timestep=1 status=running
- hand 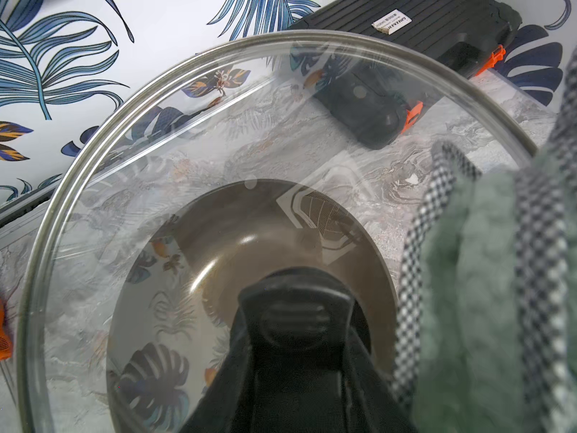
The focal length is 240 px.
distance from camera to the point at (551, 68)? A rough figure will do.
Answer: 16 in
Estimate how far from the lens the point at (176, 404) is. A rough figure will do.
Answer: 6 in
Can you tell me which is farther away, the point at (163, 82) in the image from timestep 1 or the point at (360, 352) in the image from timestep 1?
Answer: the point at (163, 82) in the image from timestep 1
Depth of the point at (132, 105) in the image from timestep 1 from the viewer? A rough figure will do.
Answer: 6 in
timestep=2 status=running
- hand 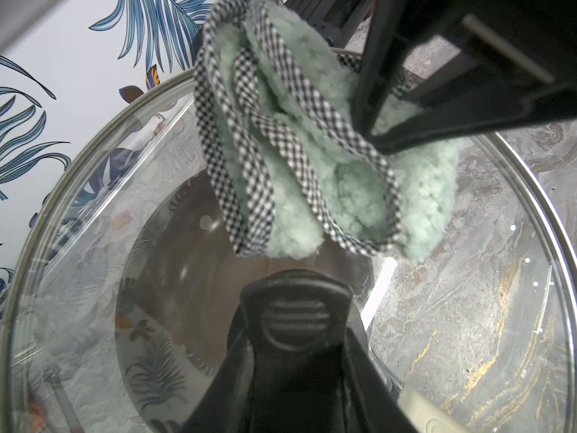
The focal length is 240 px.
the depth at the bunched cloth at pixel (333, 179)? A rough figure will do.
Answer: 4 in
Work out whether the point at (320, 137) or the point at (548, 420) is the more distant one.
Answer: the point at (548, 420)
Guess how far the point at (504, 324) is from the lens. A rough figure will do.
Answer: 11 in
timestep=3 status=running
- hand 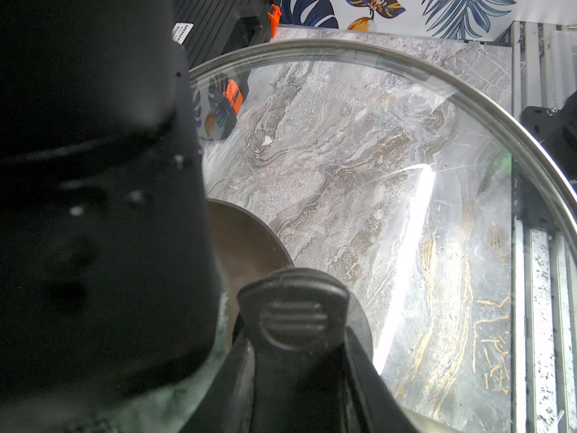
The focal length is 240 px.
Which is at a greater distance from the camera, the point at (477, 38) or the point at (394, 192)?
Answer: the point at (477, 38)
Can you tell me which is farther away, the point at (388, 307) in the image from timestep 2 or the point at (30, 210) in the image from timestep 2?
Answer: the point at (30, 210) in the image from timestep 2
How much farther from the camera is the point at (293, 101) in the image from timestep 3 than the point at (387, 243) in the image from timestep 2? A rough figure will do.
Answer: 15 in
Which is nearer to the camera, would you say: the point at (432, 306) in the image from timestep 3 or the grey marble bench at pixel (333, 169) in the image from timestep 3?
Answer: the point at (432, 306) in the image from timestep 3
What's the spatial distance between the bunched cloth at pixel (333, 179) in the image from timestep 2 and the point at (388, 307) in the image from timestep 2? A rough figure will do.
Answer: 11 in
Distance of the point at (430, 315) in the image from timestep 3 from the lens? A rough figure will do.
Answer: 12 in
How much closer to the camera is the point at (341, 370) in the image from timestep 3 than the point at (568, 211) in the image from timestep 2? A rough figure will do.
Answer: 9 in
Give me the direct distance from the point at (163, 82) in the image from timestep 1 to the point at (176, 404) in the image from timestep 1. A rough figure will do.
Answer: 7 in
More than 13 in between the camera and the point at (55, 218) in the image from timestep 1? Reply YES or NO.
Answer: NO
